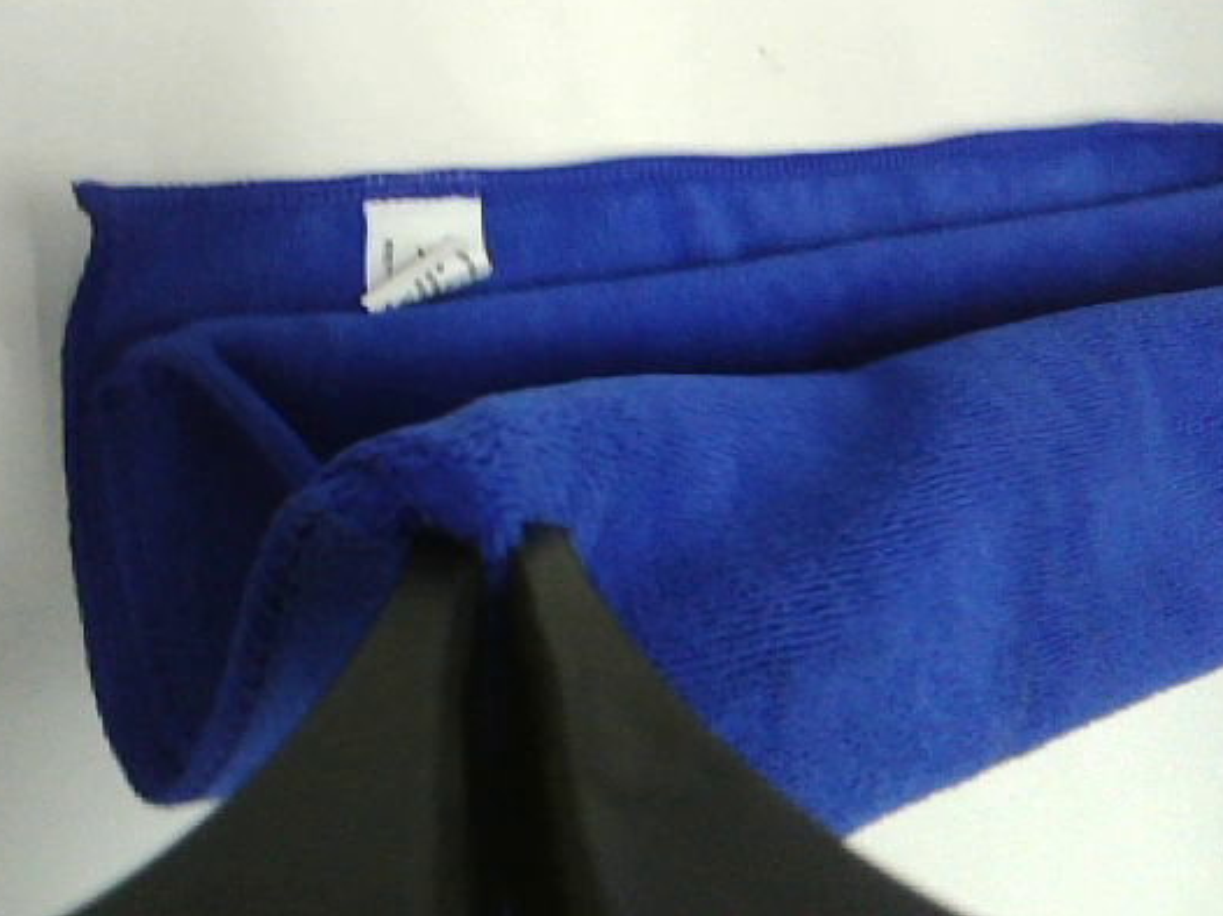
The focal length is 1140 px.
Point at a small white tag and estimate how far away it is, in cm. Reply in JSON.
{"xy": [424, 242], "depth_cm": 22.8}
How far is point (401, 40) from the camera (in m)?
0.236
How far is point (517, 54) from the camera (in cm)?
24.6
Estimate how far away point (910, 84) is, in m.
0.289
